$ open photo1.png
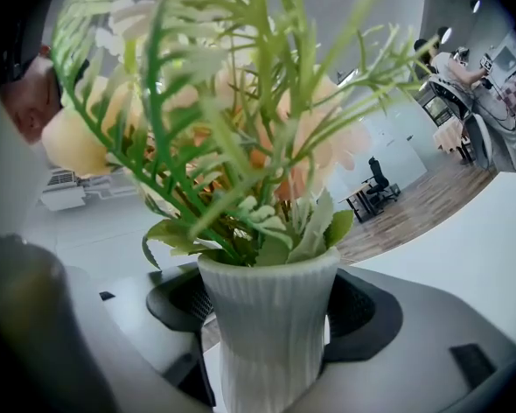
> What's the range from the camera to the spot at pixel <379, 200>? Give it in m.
2.71 metres from the camera.
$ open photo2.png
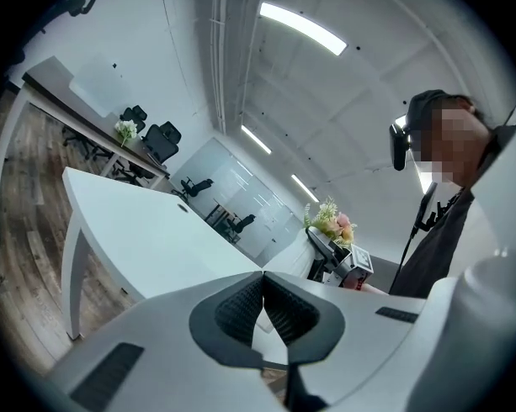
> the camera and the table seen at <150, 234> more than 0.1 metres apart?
Yes.
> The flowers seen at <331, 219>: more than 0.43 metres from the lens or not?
No.
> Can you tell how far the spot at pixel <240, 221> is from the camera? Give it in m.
Looks like 4.40 metres.
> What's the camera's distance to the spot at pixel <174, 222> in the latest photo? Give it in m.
0.41 metres or so.
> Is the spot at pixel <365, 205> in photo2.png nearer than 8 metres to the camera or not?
Yes.
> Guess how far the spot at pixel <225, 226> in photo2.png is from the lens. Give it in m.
4.29 metres, roughly.
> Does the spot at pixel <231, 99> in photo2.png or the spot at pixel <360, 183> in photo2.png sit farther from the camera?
The spot at pixel <231, 99> in photo2.png is the more distant one.
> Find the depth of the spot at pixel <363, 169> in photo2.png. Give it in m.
Roughly 2.66 metres.
